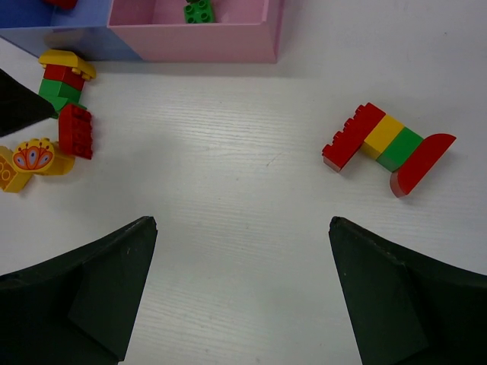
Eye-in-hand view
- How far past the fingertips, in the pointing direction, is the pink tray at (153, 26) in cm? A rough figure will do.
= 22
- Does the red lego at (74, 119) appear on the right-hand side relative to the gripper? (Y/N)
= N.
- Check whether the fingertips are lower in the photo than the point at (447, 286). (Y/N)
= N.
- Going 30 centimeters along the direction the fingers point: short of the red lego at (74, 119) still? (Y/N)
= N.
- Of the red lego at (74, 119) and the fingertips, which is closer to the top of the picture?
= The red lego at (74, 119).
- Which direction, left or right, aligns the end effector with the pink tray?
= left
